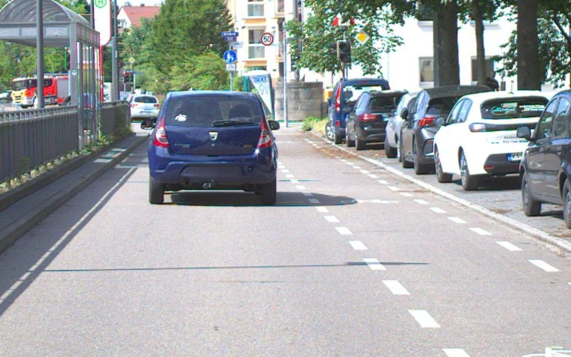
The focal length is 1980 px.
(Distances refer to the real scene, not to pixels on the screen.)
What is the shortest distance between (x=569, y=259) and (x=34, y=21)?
71.4 feet

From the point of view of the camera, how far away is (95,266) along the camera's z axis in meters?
16.8

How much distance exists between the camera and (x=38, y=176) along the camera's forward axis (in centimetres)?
2606

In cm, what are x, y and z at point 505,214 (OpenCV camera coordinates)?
(272, 44, 2451)

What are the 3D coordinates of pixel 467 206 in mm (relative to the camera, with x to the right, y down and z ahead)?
(2363, 362, 25794)

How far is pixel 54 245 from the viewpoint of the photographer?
1881 centimetres

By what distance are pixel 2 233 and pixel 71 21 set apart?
1957 cm

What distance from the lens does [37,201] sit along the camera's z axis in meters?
23.7

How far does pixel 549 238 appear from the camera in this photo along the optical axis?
20233 mm

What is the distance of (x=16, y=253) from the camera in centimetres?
1775

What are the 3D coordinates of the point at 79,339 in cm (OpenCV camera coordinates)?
(-125, 97, 1202)

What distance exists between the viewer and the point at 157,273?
53.5ft

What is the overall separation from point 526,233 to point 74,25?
18566 mm

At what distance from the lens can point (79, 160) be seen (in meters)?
33.2

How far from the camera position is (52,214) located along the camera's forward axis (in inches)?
859
